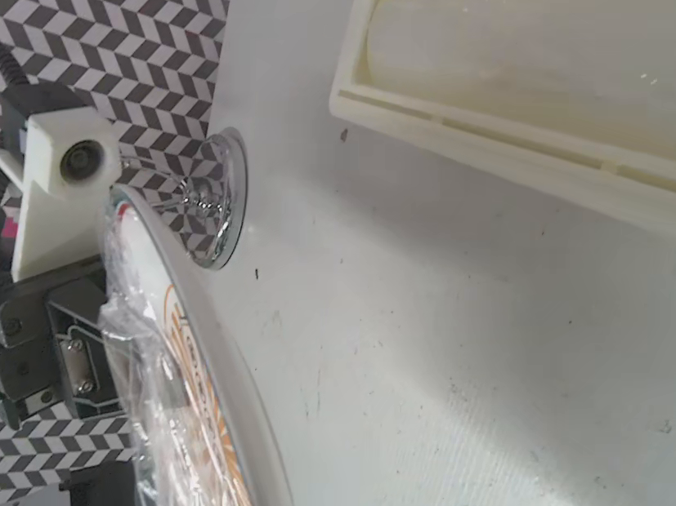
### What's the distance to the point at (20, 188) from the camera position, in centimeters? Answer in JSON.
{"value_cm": 23.6}

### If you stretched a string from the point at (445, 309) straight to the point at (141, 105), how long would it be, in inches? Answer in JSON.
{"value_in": 19.4}

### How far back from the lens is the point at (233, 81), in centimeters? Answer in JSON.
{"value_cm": 56.5}

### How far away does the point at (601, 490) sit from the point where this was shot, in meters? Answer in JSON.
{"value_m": 0.236}

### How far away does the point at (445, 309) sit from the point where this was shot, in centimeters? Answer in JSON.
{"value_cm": 30.7}

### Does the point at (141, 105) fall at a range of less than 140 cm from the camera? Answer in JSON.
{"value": true}

